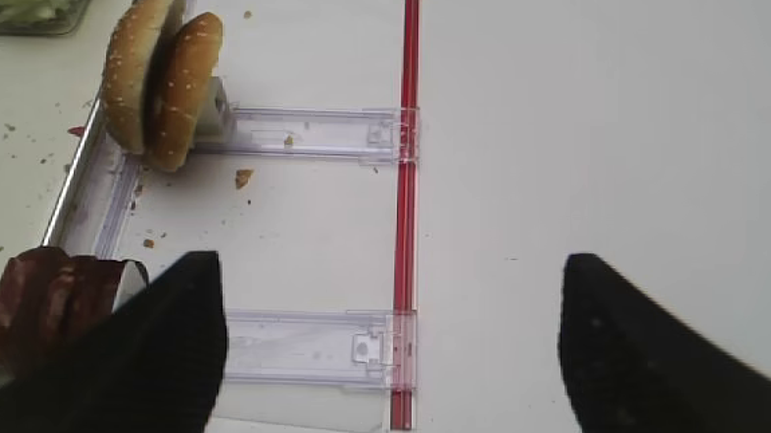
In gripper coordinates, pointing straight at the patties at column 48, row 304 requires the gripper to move down.
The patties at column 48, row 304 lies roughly 0.225 metres from the fingertips.
